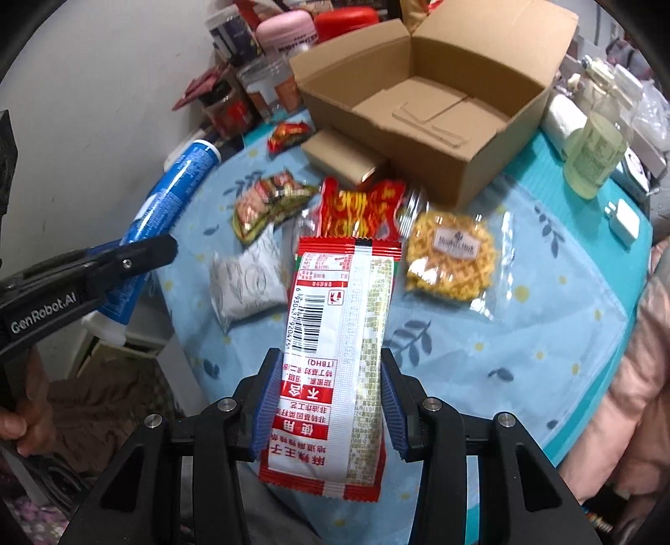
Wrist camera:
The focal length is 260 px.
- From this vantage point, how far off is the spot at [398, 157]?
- Looks like 21.8 cm.
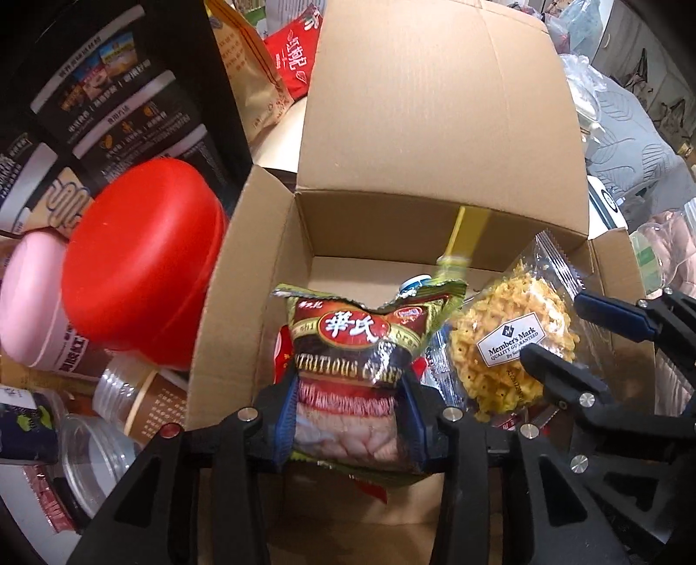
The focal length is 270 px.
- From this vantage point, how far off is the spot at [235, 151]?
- Looks like 17.0 cm.
